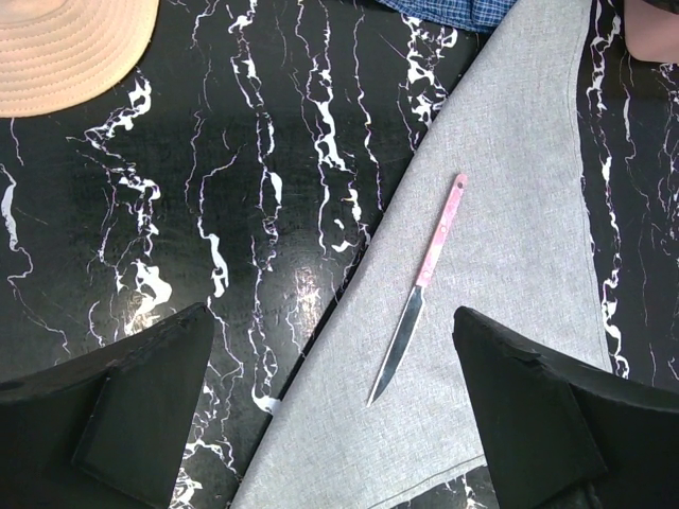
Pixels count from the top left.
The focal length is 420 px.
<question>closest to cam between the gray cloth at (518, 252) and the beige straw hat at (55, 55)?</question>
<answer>beige straw hat</answer>
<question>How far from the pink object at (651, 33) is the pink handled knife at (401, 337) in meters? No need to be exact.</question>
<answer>0.42</answer>
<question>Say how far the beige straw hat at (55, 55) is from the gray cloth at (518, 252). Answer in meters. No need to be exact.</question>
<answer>0.43</answer>
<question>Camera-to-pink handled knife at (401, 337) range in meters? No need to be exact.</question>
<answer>0.39</answer>
